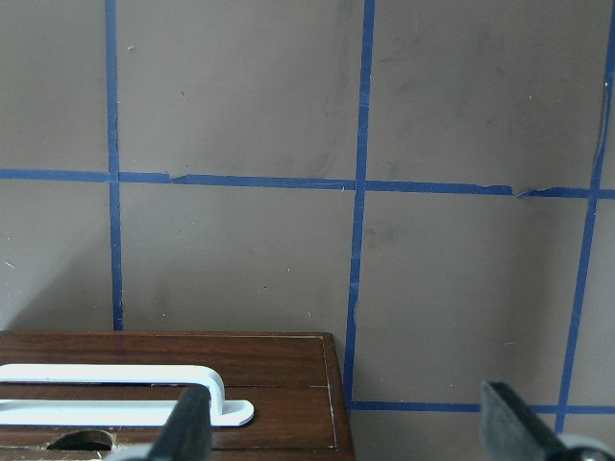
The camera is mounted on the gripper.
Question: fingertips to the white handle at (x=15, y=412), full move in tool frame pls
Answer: Left by 8.4 in, down by 3.1 in and forward by 5.2 in.

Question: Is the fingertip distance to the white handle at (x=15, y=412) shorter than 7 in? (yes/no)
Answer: No.

